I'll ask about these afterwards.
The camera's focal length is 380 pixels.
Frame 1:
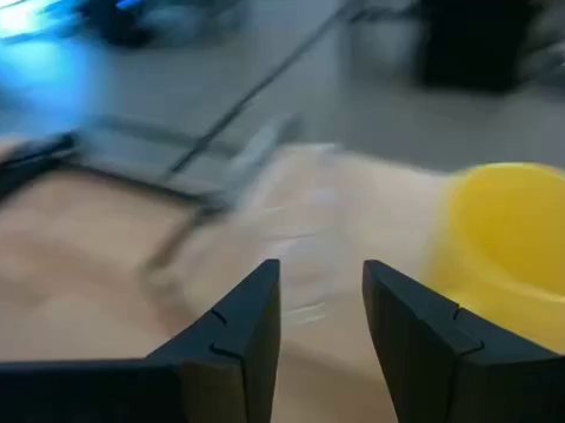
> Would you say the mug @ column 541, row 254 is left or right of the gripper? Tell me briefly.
Looks like right.
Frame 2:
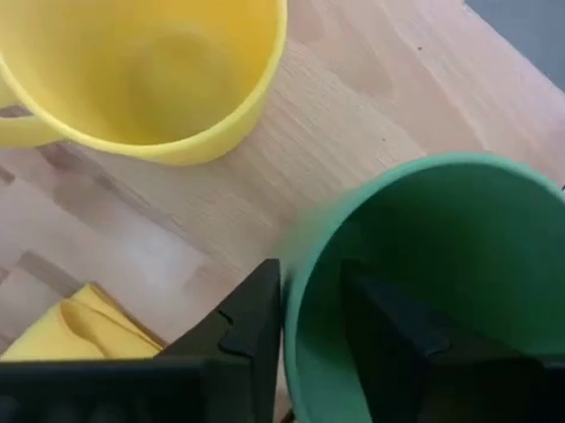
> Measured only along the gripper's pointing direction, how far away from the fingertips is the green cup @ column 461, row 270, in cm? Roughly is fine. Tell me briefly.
About 4 cm.
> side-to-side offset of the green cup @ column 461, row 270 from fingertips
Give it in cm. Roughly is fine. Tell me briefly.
Roughly 6 cm right for the green cup @ column 461, row 270.
